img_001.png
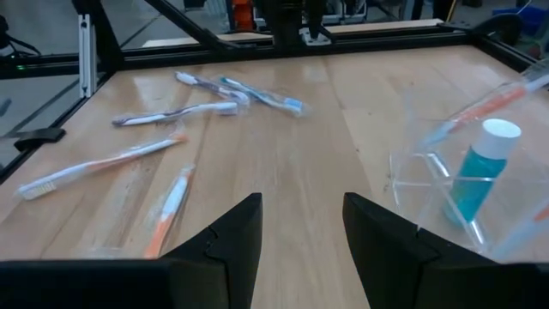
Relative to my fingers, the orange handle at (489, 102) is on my right.
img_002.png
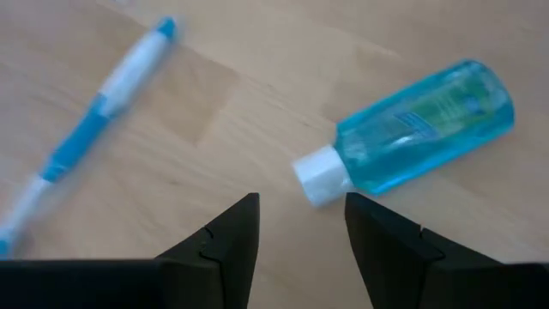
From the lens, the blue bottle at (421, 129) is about 4.7 inches away.
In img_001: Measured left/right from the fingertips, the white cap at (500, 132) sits 5.5 inches right.
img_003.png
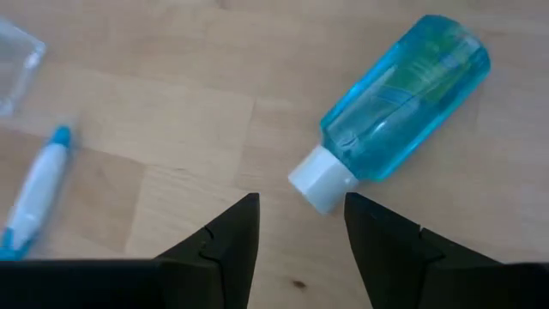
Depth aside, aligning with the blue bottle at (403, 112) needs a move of 1.6 inches right and 1.3 inches up.
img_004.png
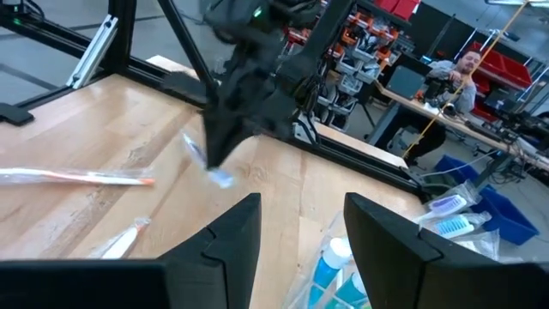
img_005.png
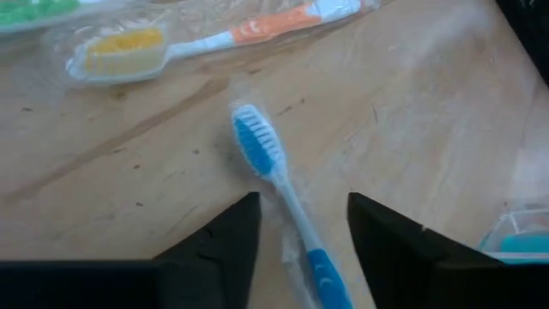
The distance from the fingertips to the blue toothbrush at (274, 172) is 0.8 inches.
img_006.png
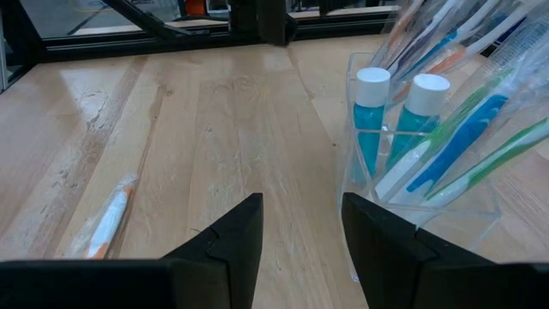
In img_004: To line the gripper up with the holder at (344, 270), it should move 2.4 inches right and 6.2 inches down.
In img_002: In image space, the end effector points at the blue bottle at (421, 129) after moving up.
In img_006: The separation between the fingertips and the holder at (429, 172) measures 3.1 inches.
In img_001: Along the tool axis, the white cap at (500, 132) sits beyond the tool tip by 3.2 inches.
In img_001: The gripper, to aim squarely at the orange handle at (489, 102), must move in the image up.
